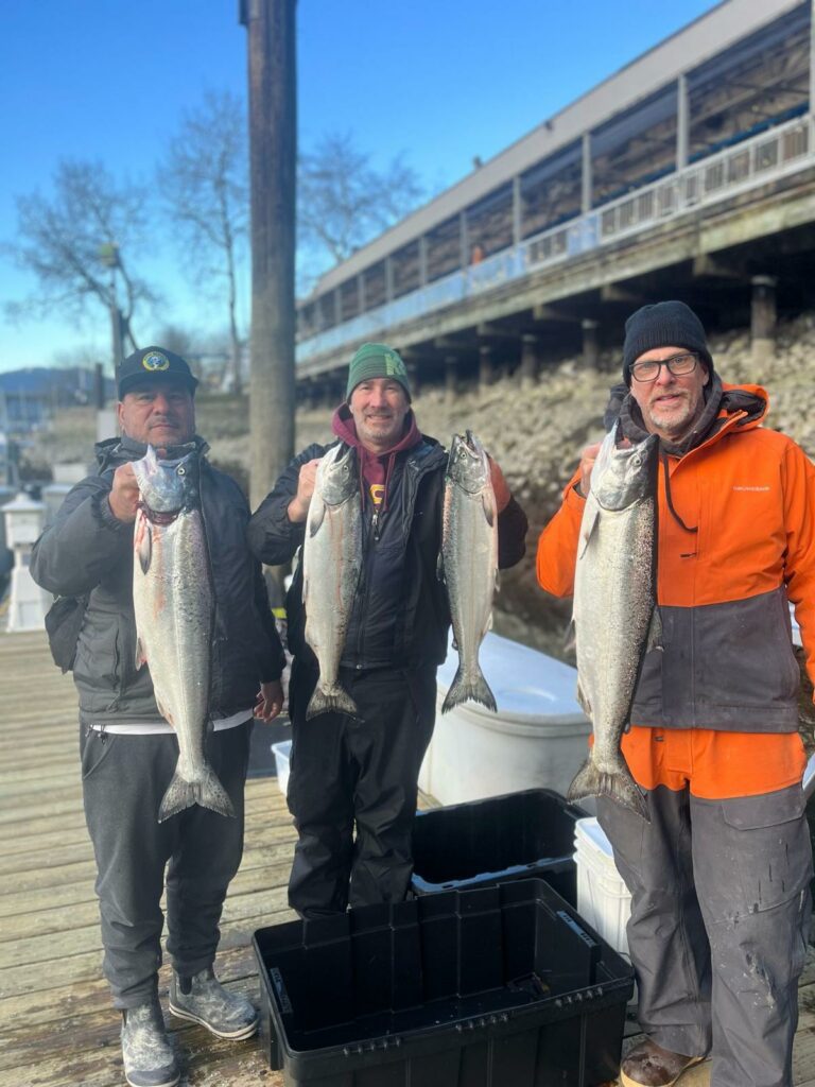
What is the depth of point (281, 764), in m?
4.297
